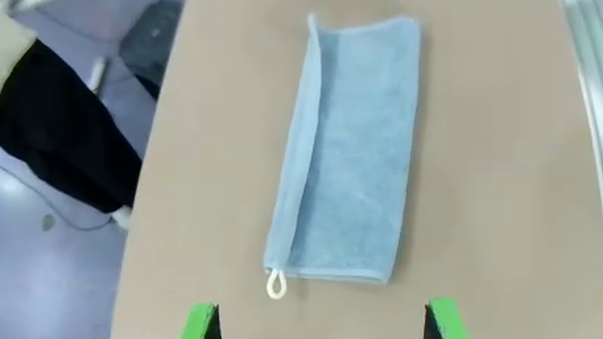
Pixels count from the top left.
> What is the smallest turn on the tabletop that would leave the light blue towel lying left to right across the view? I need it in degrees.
79
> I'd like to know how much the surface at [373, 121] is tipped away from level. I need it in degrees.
1
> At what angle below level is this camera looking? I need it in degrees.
59
